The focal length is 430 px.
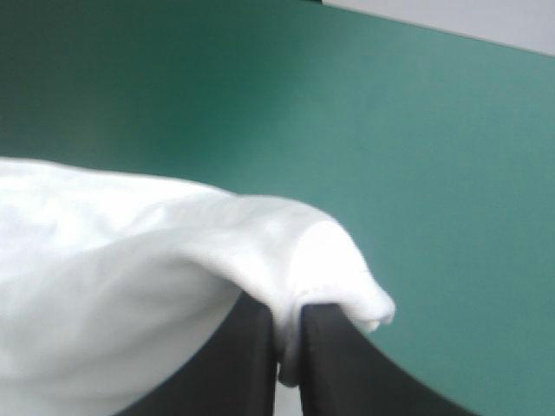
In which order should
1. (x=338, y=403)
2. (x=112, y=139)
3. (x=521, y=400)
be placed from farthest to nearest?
(x=112, y=139)
(x=521, y=400)
(x=338, y=403)

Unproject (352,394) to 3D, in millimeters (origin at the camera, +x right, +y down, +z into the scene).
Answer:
(11, 31, 64)

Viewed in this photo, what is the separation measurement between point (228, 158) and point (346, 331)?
0.443 metres

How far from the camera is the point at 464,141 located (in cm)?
55.1

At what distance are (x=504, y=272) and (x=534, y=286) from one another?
0.110ft

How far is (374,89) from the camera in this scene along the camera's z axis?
0.579m

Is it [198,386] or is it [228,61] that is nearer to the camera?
[198,386]

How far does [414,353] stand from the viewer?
16.96 inches

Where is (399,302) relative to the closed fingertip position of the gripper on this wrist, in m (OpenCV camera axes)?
(0.128, 0.089, 0.330)

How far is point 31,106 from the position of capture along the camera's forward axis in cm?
53.2

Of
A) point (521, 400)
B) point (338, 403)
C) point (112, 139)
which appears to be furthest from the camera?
point (112, 139)

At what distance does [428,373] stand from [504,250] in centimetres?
16.7

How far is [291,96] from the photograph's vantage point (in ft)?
1.856

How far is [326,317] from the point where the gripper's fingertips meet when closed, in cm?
3.3

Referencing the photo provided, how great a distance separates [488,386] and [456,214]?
18.3 centimetres

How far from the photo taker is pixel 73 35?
0.586m

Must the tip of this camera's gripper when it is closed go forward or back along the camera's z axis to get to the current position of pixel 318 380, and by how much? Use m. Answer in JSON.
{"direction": "back", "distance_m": 0.053}

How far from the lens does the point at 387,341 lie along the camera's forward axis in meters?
0.434

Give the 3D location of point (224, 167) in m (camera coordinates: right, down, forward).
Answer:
(-0.063, -0.024, 0.511)

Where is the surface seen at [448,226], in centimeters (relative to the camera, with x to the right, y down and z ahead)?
(19.8, 4.5, 49.5)

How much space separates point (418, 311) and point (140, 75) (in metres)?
0.443

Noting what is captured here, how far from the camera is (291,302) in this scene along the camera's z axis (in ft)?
0.321

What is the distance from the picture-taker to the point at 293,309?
9.7cm

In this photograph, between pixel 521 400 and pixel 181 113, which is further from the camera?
pixel 181 113

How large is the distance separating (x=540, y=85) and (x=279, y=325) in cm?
64.8

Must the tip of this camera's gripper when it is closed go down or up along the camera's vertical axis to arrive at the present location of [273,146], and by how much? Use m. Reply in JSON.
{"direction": "up", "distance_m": 0.084}
